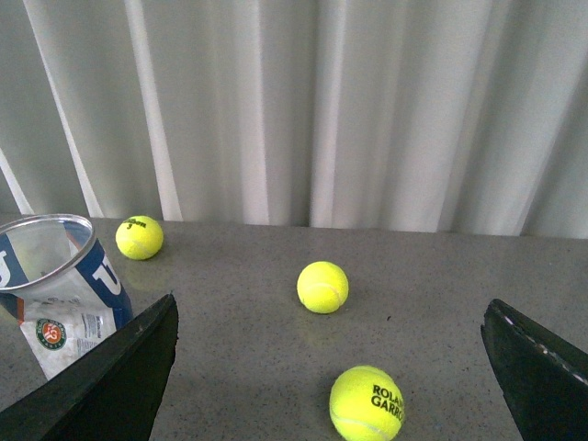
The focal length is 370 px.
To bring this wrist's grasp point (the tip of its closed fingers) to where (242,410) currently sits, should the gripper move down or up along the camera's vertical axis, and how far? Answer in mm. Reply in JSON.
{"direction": "down", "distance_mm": 166}

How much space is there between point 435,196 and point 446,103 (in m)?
0.165

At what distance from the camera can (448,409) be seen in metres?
0.375

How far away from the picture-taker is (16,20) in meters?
0.539

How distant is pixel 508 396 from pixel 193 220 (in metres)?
0.667

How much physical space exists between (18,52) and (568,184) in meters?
0.946

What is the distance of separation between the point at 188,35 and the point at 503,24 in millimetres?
462

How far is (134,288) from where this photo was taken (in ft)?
1.749

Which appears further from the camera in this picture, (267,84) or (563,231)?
(563,231)

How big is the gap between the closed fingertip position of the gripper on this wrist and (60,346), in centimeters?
26.9

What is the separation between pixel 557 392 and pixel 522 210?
0.694 metres

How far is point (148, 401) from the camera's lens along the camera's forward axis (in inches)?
3.34

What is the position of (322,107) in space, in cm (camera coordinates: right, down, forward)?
(4.4, -18.6, 58.0)

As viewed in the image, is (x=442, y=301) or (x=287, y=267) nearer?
(x=442, y=301)

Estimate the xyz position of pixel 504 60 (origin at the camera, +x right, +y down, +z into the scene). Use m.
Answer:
(0.323, -0.253, 0.556)

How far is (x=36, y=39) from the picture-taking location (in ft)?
1.689

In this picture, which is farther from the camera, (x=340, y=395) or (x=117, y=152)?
(x=117, y=152)

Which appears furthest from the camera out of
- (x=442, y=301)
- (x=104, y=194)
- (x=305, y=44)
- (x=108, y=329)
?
(x=104, y=194)

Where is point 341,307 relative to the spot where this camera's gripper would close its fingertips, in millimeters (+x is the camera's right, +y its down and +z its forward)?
(57, 91, 404)

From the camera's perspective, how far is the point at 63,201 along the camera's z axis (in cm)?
71.7

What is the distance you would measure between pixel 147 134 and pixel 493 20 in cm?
57.0

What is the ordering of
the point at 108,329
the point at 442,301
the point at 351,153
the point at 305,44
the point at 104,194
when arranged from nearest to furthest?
the point at 108,329 → the point at 442,301 → the point at 305,44 → the point at 351,153 → the point at 104,194

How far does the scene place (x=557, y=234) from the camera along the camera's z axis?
704 mm

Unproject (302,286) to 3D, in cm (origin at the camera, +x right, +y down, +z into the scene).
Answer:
(1.1, 7.9, 47.6)

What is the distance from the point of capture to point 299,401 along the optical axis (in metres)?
0.379

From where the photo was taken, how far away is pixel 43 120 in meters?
0.626

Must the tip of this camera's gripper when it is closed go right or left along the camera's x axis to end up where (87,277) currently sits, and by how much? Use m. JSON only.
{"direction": "left", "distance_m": 0.155}
